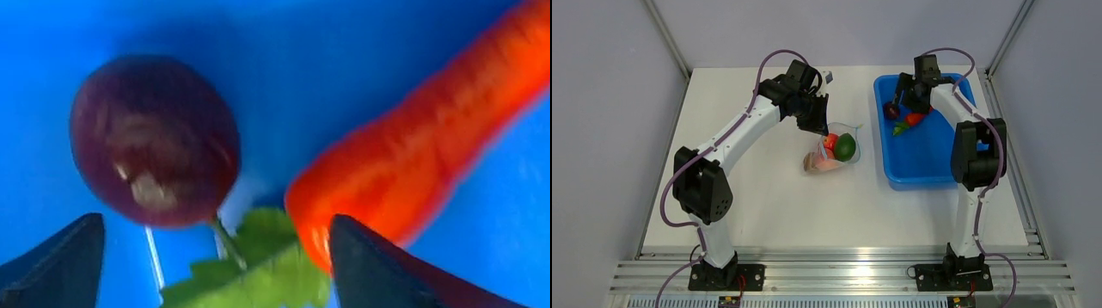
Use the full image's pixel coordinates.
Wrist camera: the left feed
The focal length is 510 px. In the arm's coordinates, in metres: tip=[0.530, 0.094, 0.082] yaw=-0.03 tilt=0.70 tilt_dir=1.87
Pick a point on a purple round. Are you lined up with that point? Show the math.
Purple round: pixel (153, 141)
Where the gripper would land if lowered vertically: (258, 174)
Error right in the picture ≈ -0.024 m
Error up in the picture ≈ 0.022 m
Picture right, in the arm's axes = (cos(yaw), sin(yaw)) = (cos(-0.03), sin(-0.03)) = (1.000, -0.030)
Picture up, in the arm's axes = (-sin(yaw), cos(yaw)) = (0.030, 1.000)
Move = error right × picture right + error up × picture up = -0.024 × (1.000, -0.030) + 0.022 × (0.030, 1.000) = (-0.023, 0.023) m
Goal = tip + move = (0.530, 0.094) + (-0.023, 0.023) = (0.507, 0.117) m
Length of the move = √((-0.023)² + 0.023²) = 0.033 m
Lined up (within 0.02 m)? 0.033 ≥ 0.02, so no
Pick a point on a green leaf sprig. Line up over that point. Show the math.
Green leaf sprig: pixel (248, 283)
Where the gripper would land if lowered vertically: (258, 174)
Error right in the picture ≈ 0.003 m
Error up in the picture ≈ -0.033 m
Picture right, in the arm's axes = (cos(yaw), sin(yaw)) = (cos(-0.03), sin(-0.03)) = (1.000, -0.030)
Picture up, in the arm's axes = (-sin(yaw), cos(yaw)) = (0.030, 1.000)
Move = error right × picture right + error up × picture up = 0.003 × (1.000, -0.030) + (-0.033) × (0.030, 1.000) = (0.002, -0.033) m
Goal = tip + move = (0.530, 0.094) + (0.002, -0.033) = (0.532, 0.061) m
Length of the move = √(0.002² + (-0.033)²) = 0.033 m
Lined up already (within 0.02 m)? 0.033 ≥ 0.02, so no
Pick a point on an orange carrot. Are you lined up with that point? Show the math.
Orange carrot: pixel (463, 121)
Where the gripper would land if lowered vertically: (258, 174)
Error right in the picture ≈ 0.070 m
Error up in the picture ≈ 0.028 m
Picture right, in the arm's axes = (cos(yaw), sin(yaw)) = (cos(-0.03), sin(-0.03)) = (1.000, -0.030)
Picture up, in the arm's axes = (-sin(yaw), cos(yaw)) = (0.030, 1.000)
Move = error right × picture right + error up × picture up = 0.070 × (1.000, -0.030) + 0.028 × (0.030, 1.000) = (0.071, 0.026) m
Goal = tip + move = (0.530, 0.094) + (0.071, 0.026) = (0.601, 0.120) m
Length of the move = √(0.071² + 0.026²) = 0.076 m
Lined up (within 0.02 m)? 0.076 ≥ 0.02, so no
